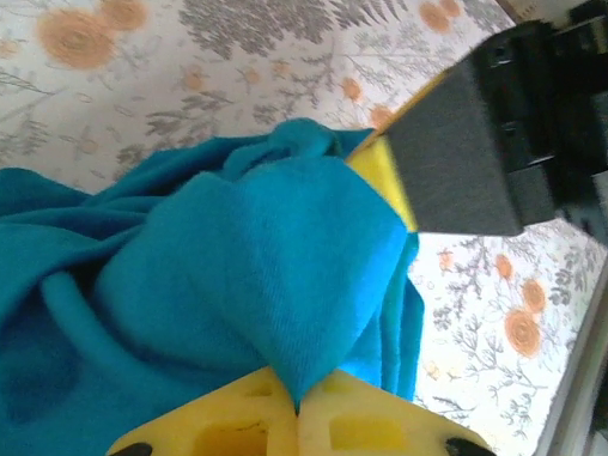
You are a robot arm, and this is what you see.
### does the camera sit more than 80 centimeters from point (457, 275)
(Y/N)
N

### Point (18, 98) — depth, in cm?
It's 26.1 centimeters away.

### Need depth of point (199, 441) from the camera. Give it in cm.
I'd say 6.8 centimeters.

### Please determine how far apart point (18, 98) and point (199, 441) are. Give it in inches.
The distance is about 10.5 inches.

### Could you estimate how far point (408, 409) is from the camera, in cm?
That's 7.3 centimeters.

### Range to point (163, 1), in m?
Estimated at 0.333 meters.

